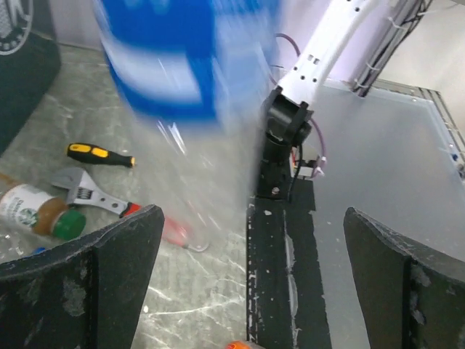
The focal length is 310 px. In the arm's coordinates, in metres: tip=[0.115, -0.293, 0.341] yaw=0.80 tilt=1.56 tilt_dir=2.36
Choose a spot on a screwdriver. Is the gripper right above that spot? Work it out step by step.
Screwdriver: at (87, 153)
Where the gripper would land: (203, 344)
Offset right in the image ≈ -0.213 m
Offset up in the image ≈ 0.250 m
Image right, in the arm's axes = (cos(yaw), sin(yaw)) = (cos(0.80), sin(0.80)) = (0.697, 0.717)
Image up, in the arm's axes = (-sin(yaw), cos(yaw)) = (-0.717, 0.697)
Move = offset right × image right + offset up × image up = -0.213 × (0.697, 0.717) + 0.250 × (-0.717, 0.697) = (-0.328, 0.022) m
Goal = tip + move = (0.115, -0.293) + (-0.328, 0.022) = (-0.213, -0.271) m
Distance to move = √((-0.328)² + 0.022²) = 0.329 m
Lined up (within 0.02 m)? 0.329 ≥ 0.02, so no
